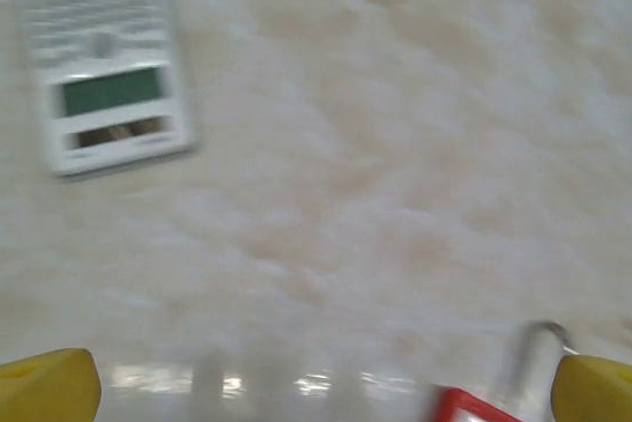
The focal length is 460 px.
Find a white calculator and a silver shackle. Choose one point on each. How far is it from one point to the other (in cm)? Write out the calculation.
White calculator: at (94, 5), depth ≈ 27.2 cm
Silver shackle: at (533, 328), depth ≈ 25.0 cm
Gap across the image ≈ 31.8 cm
Depth gap = 27.2 - 25.0 = 2.2 cm
Total distance = √(gap across the image² + depth gap²) = √(31.8² + 2.2²) = 31.9 cm
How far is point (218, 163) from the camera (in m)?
0.263
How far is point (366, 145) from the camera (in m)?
0.277
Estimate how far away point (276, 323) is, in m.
0.237
